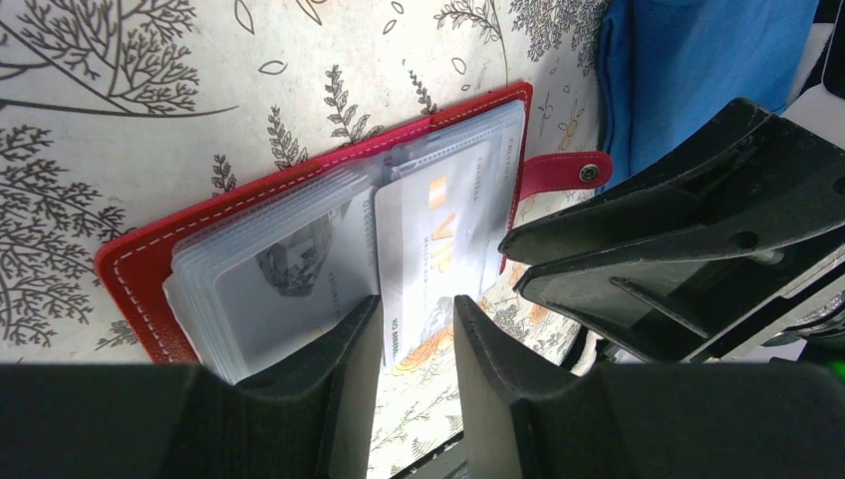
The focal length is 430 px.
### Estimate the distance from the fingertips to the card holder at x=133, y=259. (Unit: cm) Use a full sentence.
The distance separating the card holder from the fingertips is 8.5 cm.

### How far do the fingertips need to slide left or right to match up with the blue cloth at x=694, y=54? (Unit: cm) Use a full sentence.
In the left-right direction, the blue cloth is displaced from the claw by 13.8 cm to the right.

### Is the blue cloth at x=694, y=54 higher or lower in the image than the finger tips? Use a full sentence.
The blue cloth at x=694, y=54 is higher in the image.

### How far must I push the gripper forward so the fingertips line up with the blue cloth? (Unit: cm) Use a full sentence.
Along the tool axis, the blue cloth sits beyond the tool tip by 12.9 cm.

